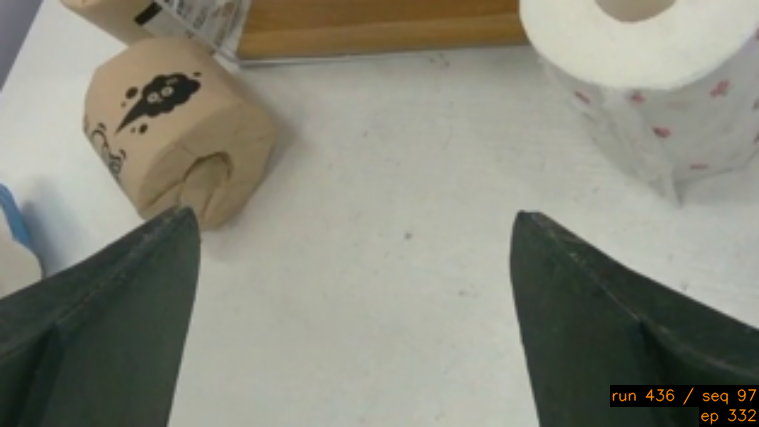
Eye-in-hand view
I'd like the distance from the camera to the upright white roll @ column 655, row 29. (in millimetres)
312 mm
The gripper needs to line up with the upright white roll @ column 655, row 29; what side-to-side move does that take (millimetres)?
129 mm to the right
